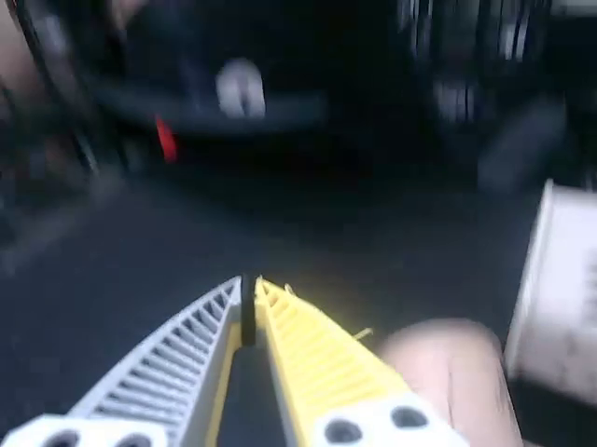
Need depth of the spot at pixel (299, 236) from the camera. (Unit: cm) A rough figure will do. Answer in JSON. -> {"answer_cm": 49}
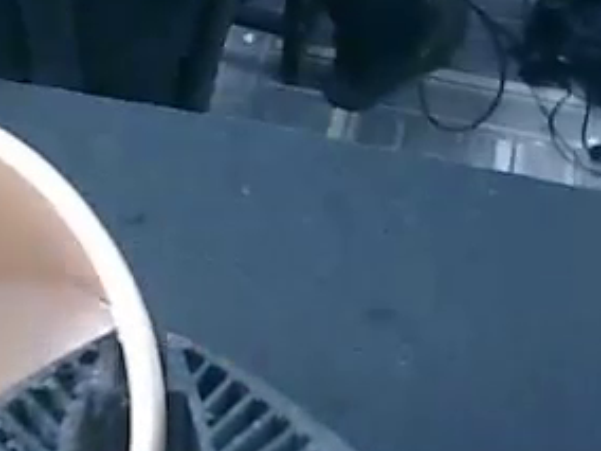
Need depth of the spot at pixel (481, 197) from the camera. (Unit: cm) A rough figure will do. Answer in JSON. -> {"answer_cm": 43}
